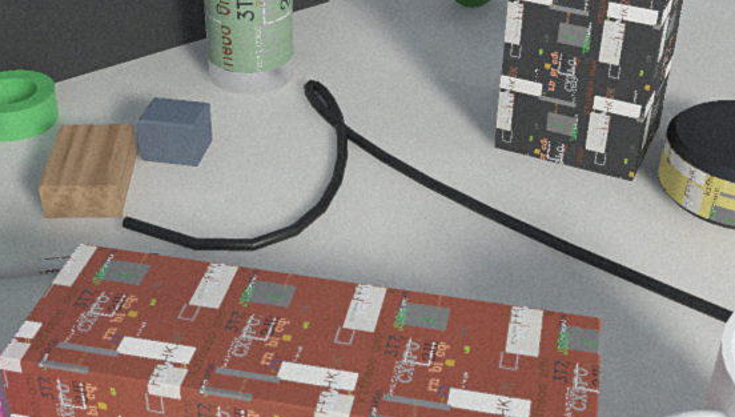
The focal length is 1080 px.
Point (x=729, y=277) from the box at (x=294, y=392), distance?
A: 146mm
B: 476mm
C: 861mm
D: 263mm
D

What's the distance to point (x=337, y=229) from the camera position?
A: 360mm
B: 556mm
B

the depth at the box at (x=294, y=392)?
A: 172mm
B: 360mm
B

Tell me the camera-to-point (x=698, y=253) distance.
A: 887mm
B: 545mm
B

